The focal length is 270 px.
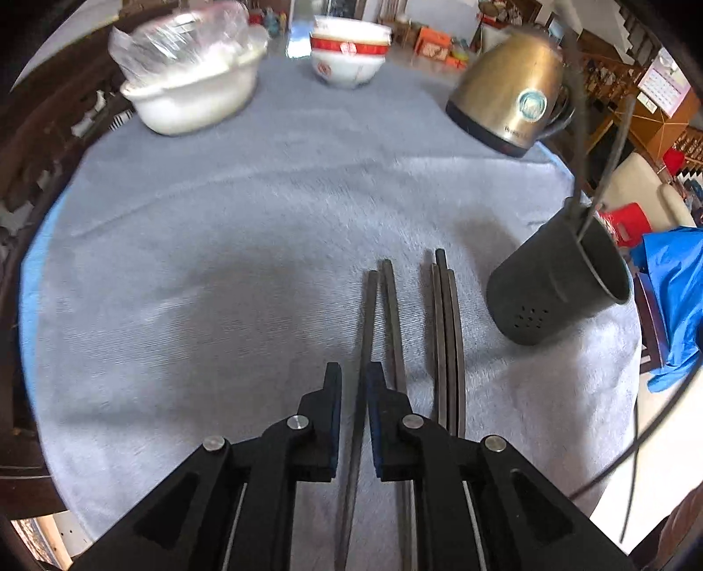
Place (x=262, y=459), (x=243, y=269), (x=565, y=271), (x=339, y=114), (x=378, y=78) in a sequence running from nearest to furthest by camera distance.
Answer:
(x=262, y=459) < (x=565, y=271) < (x=243, y=269) < (x=339, y=114) < (x=378, y=78)

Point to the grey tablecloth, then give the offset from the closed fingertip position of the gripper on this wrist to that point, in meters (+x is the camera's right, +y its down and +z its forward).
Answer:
(229, 246), offset (-0.088, -0.075, 0.049)

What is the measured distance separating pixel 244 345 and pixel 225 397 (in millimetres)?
34

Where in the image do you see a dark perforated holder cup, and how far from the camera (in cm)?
[558,286], 13.3 cm

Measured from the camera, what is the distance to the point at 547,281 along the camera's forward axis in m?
0.14

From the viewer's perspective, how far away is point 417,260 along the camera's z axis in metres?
0.20

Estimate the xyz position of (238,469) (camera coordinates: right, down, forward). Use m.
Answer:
(-0.032, 0.048, 0.061)

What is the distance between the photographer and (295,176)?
8.50 inches

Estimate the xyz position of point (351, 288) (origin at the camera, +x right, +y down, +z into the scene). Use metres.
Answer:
(0.000, -0.009, 0.182)

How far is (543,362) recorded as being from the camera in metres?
0.18

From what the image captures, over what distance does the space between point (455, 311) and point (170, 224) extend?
23.1cm

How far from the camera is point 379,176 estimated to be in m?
0.23

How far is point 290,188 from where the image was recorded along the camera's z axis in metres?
0.21

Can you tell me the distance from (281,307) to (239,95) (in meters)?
0.26

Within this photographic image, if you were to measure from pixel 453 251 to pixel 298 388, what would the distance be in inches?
6.31

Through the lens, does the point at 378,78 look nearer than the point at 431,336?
No

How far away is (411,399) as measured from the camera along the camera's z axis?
6.22 inches

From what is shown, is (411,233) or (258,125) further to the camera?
(258,125)

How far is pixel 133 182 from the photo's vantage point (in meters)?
0.19
